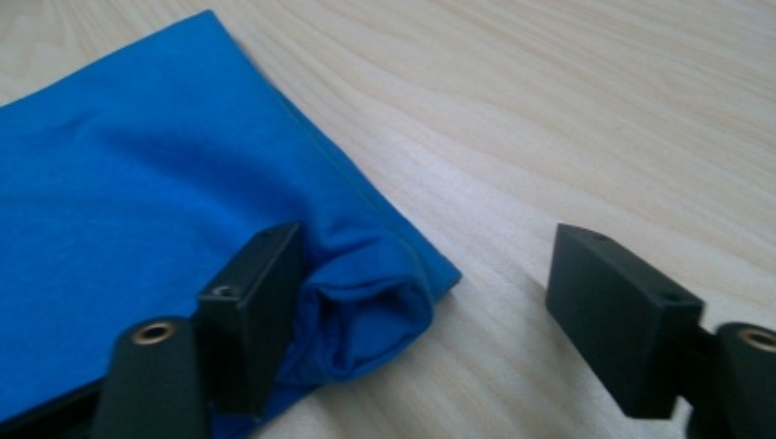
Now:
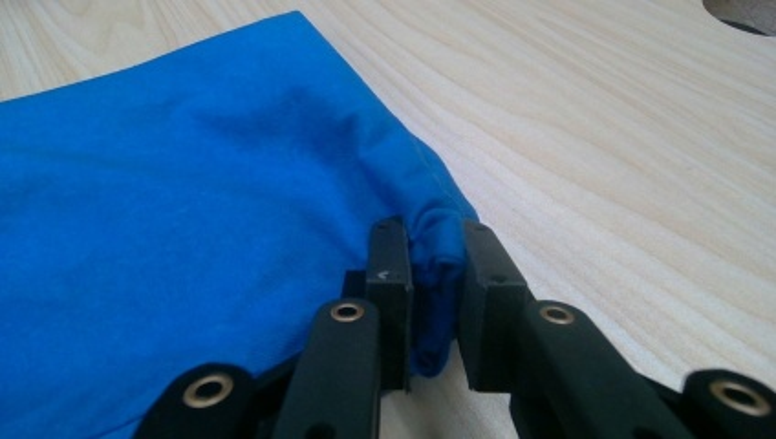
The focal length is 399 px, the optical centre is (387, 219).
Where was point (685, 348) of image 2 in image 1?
hidden
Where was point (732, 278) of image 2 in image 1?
[658, 241]
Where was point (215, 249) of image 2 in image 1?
[122, 269]
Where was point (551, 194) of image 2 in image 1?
[472, 172]
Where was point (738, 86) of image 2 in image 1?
[674, 35]
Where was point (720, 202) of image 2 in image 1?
[649, 160]
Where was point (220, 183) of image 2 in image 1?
[130, 200]
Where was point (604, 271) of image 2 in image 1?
[524, 248]
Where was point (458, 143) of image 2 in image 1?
[378, 129]
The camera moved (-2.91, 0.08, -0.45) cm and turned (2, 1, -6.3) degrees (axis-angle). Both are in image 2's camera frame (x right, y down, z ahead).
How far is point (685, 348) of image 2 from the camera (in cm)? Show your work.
Same point in image 1: hidden, so can't triangulate
Depth ≈ 10.5 cm
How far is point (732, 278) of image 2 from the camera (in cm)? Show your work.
Same point in image 1: (658, 241)
Lens distortion: small
Without the rotation = (658, 241) rotated by (-2, -1, 6.3) degrees = (644, 284)
Parallax in x = 644 - 732 = -88 px
Pixels from centre = 644 - 387 = 257 px
Depth = (focal length × move right - pixels from centre × move ahead) / parallax = (399 × (-2.91) - 257 × (-0.45)) / (-88) = (-1161.09 - (-115.65)) / (-88) = -1045.44 / (-88) = 11.9 cm
